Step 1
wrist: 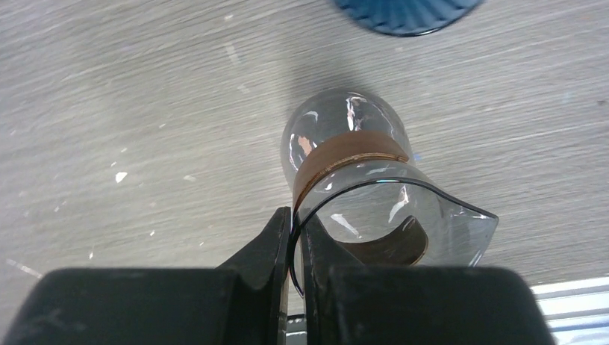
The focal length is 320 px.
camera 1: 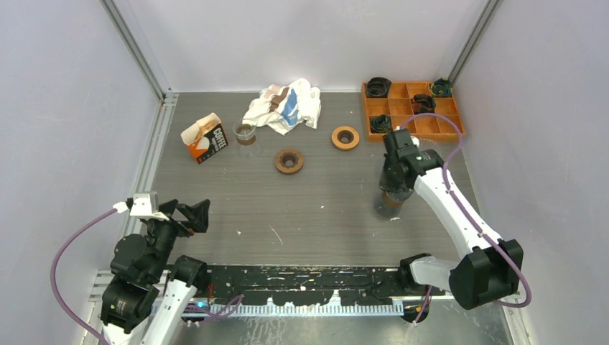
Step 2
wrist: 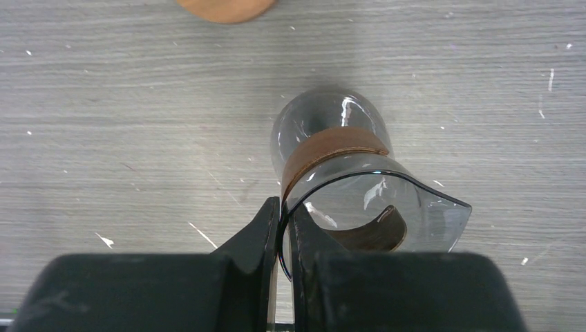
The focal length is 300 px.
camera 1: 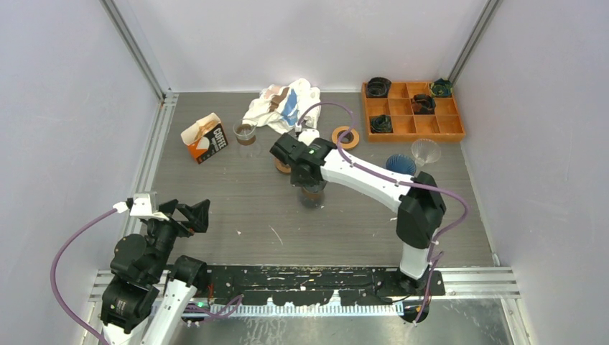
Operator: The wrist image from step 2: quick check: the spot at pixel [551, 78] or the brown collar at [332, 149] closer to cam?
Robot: Closer: the brown collar at [332, 149]
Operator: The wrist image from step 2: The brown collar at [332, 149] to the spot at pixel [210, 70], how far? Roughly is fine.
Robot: Close to 141 mm.
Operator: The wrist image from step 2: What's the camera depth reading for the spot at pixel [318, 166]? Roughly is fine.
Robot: I'd estimate 157 mm.
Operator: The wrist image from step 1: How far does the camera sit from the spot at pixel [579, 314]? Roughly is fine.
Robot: Around 321 mm.
